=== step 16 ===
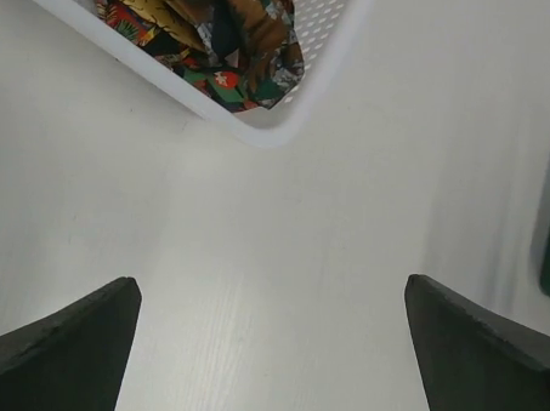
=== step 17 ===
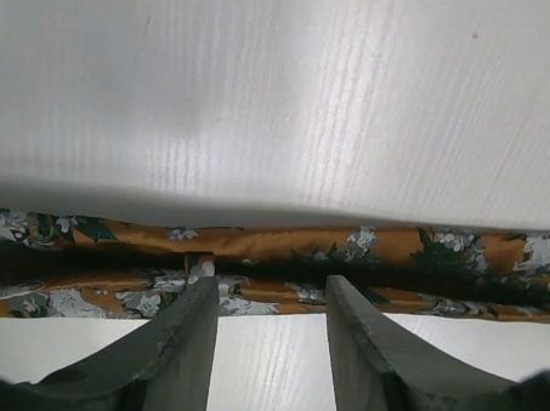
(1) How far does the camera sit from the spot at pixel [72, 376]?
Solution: Estimated at 73 millimetres.
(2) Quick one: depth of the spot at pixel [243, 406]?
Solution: Its depth is about 292 millimetres.
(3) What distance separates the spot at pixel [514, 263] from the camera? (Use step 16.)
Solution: The camera is 582 millimetres from the spot at pixel [514, 263].
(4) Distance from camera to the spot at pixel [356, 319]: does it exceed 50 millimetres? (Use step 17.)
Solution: Yes.
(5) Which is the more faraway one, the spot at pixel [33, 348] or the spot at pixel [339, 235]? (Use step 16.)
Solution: It's the spot at pixel [339, 235].
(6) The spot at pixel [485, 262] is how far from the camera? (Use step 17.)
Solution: Maybe 255 millimetres.
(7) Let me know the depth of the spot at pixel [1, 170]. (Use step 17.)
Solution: That's 190 millimetres.
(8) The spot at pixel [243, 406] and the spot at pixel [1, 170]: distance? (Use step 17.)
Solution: 196 millimetres
